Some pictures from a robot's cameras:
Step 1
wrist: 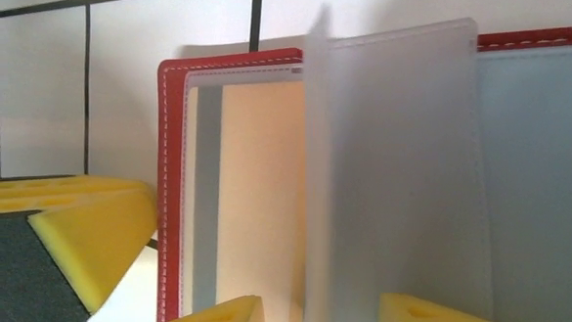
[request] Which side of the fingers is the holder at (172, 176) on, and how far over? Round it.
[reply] 5 centimeters left
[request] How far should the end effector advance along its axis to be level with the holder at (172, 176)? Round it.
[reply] ~5 centimeters
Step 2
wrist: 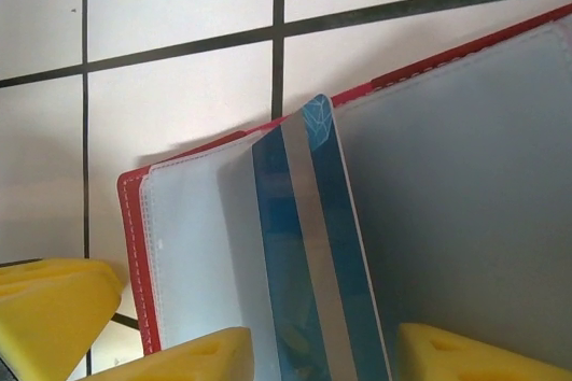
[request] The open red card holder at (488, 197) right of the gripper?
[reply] yep
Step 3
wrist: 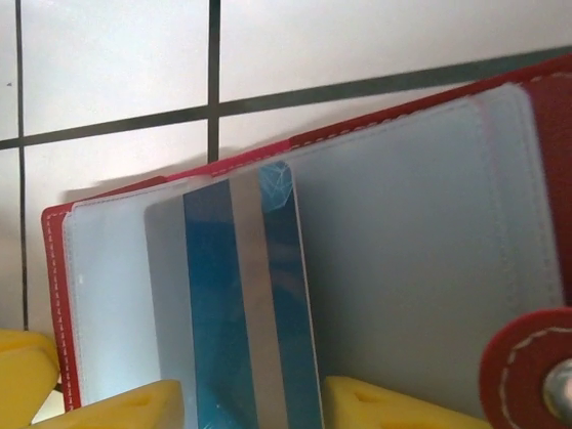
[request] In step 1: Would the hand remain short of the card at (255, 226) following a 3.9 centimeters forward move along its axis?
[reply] nope
